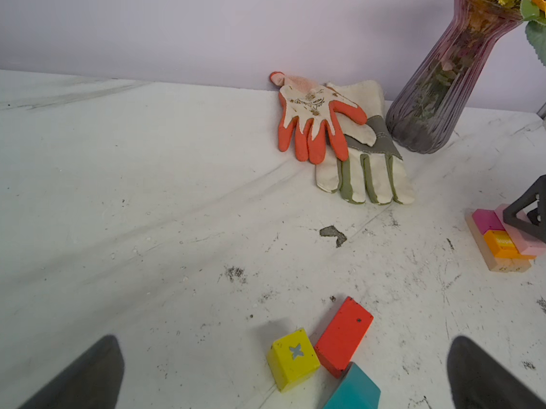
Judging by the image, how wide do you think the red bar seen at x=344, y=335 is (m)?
It's about 0.030 m across.

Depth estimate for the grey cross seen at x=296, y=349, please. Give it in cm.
Depth: 25.4 cm.

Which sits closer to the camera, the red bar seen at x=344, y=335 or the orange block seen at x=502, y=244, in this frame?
Pretty sure it's the red bar.

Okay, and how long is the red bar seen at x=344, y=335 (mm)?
61 mm, roughly.

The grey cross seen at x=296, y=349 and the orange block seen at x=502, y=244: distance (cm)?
Just about 28.4 cm.

